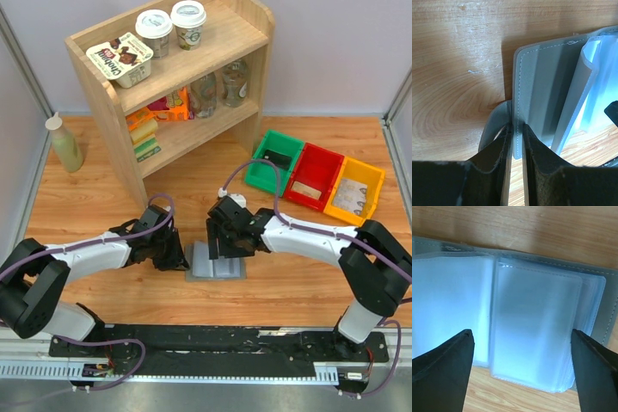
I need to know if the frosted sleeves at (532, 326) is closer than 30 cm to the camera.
yes
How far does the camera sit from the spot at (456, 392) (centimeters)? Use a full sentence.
The spot at (456, 392) sits 11.4 cm from the camera.
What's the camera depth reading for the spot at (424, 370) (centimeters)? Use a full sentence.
The camera sees the spot at (424, 370) at a depth of 8.5 cm.
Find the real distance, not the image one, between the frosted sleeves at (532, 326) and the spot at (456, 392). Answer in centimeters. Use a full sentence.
The 3D distance between the frosted sleeves at (532, 326) and the spot at (456, 392) comes to 6.5 cm.
